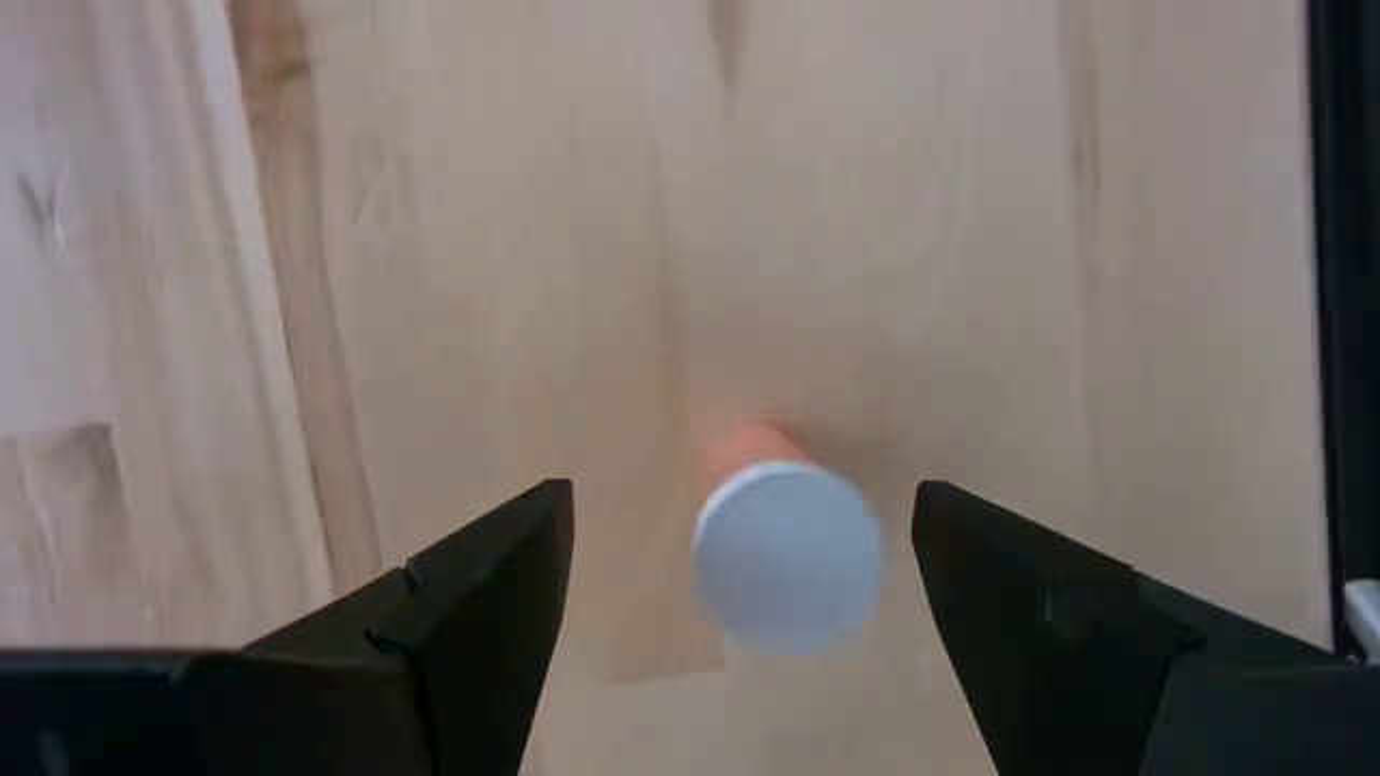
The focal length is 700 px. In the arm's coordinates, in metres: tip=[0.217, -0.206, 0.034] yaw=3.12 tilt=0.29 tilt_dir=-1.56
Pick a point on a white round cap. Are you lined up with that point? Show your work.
White round cap: at (788, 555)
Going straight down, the gripper lands at: (758, 515)
Offset right in the image ~ 0.003 m
Offset up in the image ~ -0.002 m
Image right, in the arm's axes = (cos(yaw), sin(yaw)) = (cos(3.12), sin(3.12)) = (-1.000, 0.022)
Image up, in the arm's axes = (-sin(yaw), cos(yaw)) = (-0.022, -1.000)
Move = offset right * image right + offset up * image up = 0.003 * (-1.000, 0.022) + (-0.002) * (-0.022, -1.000) = (-0.003, 0.002) m
Target = tip + move = (0.217, -0.206) + (-0.003, 0.002) = (0.214, -0.204) m
Distance to move = sqrt((-0.003)**2 + 0.002**2) = 0.004 m
Lined up (within 0.02 m)? 0.004 < 0.02, so yes
